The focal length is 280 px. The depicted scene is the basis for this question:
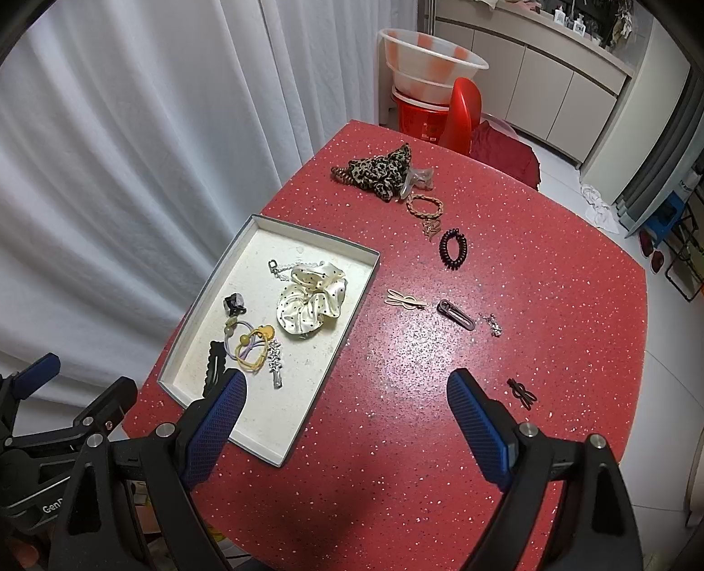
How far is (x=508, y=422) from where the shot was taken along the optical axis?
0.246 ft

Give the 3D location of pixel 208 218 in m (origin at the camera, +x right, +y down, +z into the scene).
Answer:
(-0.330, -0.159, 0.571)

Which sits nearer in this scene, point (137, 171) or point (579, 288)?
point (579, 288)

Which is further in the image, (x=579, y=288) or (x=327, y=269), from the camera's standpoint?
(x=579, y=288)

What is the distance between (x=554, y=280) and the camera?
1.177 feet

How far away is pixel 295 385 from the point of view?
1.049ft

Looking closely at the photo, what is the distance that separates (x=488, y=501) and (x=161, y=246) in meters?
0.723

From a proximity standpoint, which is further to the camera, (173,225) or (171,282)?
(171,282)

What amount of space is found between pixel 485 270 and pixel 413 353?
0.537 ft

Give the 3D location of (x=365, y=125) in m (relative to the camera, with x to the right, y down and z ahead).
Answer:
(0.031, -0.349, 0.536)

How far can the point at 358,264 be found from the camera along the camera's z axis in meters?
0.384

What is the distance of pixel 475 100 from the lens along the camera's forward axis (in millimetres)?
717

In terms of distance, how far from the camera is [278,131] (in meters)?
0.605

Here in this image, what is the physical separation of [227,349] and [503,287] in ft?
1.289

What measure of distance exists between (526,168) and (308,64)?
2.598 feet

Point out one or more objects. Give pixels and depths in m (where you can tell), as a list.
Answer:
- little silver charm (493, 325): 0.337 m
- dark spiral hair tie (453, 247)
- braided bracelet (425, 204)
- leopard scrunchie (377, 169): 0.426 m
- dark oval snap clip (455, 315): 0.347 m
- small dark hair clip (522, 393): 0.293 m

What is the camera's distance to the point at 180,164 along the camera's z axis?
426mm

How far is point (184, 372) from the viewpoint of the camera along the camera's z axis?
33.3cm
